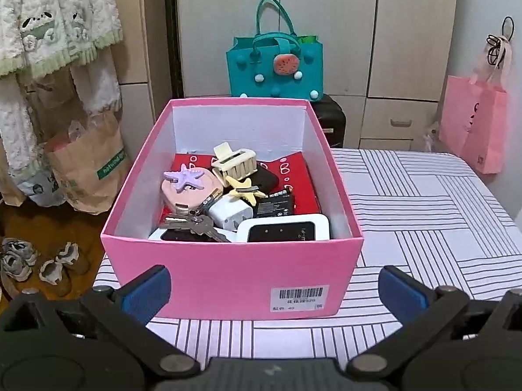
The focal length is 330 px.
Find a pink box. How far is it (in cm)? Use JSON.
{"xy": [232, 276], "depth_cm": 24.9}
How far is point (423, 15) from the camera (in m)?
1.017
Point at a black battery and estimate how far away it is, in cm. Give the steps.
Location: (277, 204)
Endpoints: (256, 204), (294, 201)
Size in the image = sqrt((294 - 256)^2 + (204 - 201)^2) = 38 px
Physical size ≈ 4.7 cm
Depth = focal length * physical size / size in the image = 330 * 4.7 / 38 = 40.8 cm
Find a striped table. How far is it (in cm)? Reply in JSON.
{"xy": [421, 219], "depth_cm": 42.5}
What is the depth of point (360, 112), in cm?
126.5
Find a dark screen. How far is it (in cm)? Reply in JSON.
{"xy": [282, 230], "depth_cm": 33.4}
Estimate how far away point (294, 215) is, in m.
0.347
